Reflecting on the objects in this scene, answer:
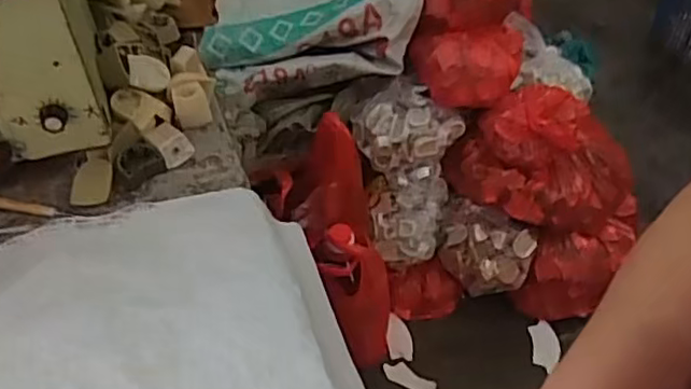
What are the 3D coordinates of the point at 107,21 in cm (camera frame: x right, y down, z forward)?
(-28.9, -21.0, 84.7)

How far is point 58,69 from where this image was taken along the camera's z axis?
0.66 metres

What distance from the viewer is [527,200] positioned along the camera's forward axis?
137.1cm

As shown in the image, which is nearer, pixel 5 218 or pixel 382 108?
pixel 5 218

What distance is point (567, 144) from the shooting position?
134.1cm

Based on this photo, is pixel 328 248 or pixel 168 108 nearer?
pixel 168 108

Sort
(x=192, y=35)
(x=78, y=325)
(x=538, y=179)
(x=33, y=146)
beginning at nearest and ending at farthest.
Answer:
(x=78, y=325) → (x=33, y=146) → (x=192, y=35) → (x=538, y=179)

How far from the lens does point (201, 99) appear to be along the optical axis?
0.80 meters

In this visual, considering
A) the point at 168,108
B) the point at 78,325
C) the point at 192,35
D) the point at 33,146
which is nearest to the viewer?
the point at 78,325

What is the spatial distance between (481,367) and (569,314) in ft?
0.75

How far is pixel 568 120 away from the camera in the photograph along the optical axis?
134.6cm

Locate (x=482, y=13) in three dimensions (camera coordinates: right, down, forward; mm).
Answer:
(264, -347, 1353)

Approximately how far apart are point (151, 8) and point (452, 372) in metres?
0.90

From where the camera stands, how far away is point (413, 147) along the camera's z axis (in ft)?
4.43

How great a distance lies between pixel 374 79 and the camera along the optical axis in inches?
55.45

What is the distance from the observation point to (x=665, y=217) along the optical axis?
34.4cm

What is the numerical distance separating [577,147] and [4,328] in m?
1.07

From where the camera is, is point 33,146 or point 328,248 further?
point 328,248

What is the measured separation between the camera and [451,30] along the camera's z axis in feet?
4.43

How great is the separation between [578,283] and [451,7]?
2.025 ft

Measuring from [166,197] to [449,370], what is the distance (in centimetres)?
84.4

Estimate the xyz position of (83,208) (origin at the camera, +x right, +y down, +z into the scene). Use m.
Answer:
(-0.272, 0.015, 0.716)

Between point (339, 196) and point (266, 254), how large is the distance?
1.958 ft
